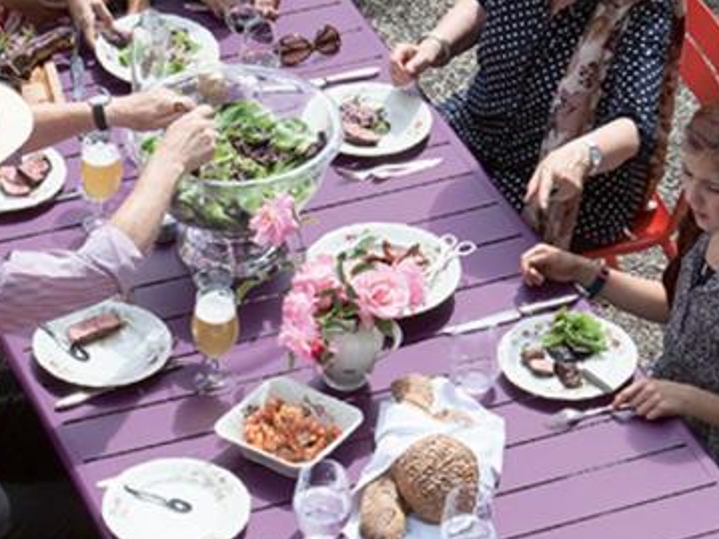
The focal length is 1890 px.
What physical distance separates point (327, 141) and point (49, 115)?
74cm

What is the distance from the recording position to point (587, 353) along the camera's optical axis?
4.63 m

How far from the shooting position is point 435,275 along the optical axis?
16.0ft

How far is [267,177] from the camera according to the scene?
15.7 feet

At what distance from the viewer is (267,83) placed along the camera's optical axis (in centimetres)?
528

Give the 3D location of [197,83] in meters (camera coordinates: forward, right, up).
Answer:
(5.22, -0.45, 0.52)

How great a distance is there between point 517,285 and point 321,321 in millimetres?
686

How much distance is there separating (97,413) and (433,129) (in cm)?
152

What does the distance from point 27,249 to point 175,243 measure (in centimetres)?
41

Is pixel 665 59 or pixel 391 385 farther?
pixel 665 59

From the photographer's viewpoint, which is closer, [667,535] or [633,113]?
[667,535]

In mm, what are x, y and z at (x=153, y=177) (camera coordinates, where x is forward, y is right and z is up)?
(4583, -502, 225)

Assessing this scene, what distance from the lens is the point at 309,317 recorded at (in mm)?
4374

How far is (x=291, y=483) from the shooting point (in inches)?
169

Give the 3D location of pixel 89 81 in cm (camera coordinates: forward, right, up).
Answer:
(569, -82, 57)

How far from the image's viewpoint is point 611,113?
5.48 metres

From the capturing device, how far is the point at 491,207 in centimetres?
521

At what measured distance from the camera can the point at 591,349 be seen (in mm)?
4635

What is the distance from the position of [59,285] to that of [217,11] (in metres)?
1.95

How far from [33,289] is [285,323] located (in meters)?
0.60
